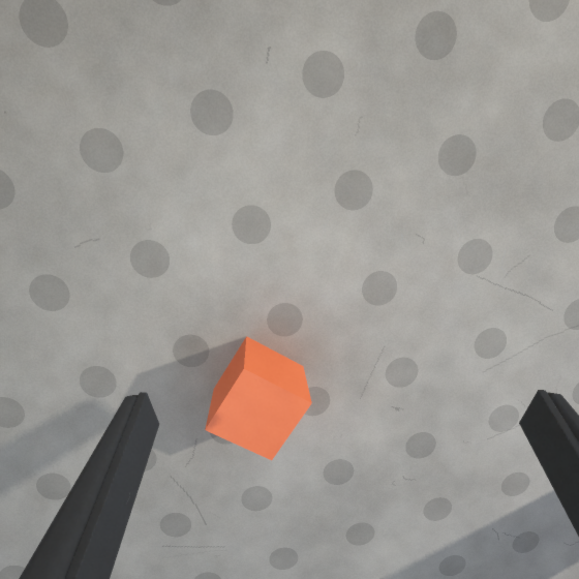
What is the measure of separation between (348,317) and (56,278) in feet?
0.469

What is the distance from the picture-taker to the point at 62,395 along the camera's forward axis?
0.644 feet

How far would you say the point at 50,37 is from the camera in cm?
15.2

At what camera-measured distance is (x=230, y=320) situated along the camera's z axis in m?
0.192

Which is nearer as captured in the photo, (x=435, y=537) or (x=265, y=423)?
(x=265, y=423)

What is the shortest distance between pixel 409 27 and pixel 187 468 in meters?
0.244

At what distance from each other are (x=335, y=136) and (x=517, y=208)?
0.318ft

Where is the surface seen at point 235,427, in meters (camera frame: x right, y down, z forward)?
(-0.024, 0.062, 0.169)

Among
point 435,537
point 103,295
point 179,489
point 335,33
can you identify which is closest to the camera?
point 335,33

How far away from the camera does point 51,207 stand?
0.558ft

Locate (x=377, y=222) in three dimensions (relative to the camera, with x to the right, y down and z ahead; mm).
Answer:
(43, -32, 183)

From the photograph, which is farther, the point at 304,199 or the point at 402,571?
the point at 402,571

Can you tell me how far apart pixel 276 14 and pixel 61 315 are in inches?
6.54

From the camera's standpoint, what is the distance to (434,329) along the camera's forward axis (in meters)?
0.202

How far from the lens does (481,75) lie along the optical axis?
16.8 cm

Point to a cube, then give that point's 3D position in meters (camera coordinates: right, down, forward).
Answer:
(258,399), at (-0.013, 0.048, 0.166)

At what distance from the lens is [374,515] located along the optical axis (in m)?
0.235

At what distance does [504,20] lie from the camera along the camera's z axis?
16.3 centimetres
